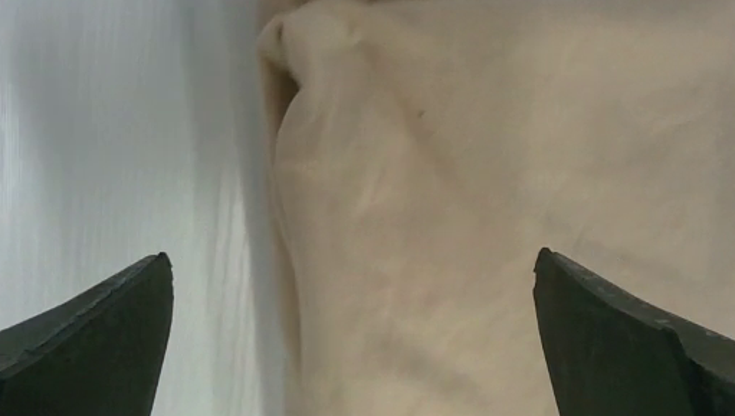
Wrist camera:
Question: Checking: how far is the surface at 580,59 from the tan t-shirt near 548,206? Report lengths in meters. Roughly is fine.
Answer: 0.06 m

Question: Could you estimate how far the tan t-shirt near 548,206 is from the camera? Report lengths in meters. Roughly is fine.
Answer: 0.26 m

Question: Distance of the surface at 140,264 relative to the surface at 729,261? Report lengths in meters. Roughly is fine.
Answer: 0.29 m

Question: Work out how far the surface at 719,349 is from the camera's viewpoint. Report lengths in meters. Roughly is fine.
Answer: 0.09 m

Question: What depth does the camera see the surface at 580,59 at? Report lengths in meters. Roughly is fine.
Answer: 0.24 m

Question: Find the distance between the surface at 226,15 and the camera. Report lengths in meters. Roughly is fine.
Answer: 0.19 m

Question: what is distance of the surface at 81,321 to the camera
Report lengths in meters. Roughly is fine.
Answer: 0.10 m

